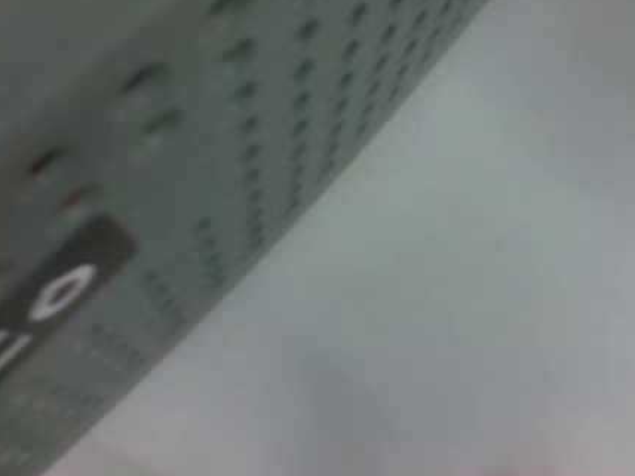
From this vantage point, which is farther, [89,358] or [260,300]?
[260,300]

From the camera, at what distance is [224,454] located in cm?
20.0

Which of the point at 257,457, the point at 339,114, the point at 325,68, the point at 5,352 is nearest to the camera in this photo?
the point at 5,352

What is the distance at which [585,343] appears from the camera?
0.211 metres

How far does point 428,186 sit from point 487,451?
63 mm

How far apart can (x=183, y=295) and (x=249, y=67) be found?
0.248ft

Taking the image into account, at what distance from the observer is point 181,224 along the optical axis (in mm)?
123

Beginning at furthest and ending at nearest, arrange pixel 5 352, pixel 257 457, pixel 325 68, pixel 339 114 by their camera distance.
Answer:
pixel 257 457 → pixel 339 114 → pixel 325 68 → pixel 5 352

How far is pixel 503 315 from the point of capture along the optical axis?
21.1 centimetres

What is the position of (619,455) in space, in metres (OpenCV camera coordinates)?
(0.068, 0.049, 0.205)

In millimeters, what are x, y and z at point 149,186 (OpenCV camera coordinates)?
(-18, -6, 99)

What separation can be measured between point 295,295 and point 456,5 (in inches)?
2.93

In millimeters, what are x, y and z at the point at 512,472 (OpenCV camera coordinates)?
(44, 53, 203)

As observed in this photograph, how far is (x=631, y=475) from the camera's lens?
0.204 m

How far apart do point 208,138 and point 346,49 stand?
3.3cm

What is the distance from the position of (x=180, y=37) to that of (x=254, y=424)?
14.0cm

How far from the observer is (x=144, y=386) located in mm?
202

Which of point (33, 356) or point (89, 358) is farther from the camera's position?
point (89, 358)

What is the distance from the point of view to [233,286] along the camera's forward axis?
0.209 metres

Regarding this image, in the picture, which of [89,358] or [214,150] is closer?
[214,150]

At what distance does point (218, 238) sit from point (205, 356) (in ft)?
0.200

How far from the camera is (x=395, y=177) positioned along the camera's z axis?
0.713 ft

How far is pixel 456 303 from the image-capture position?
0.211m
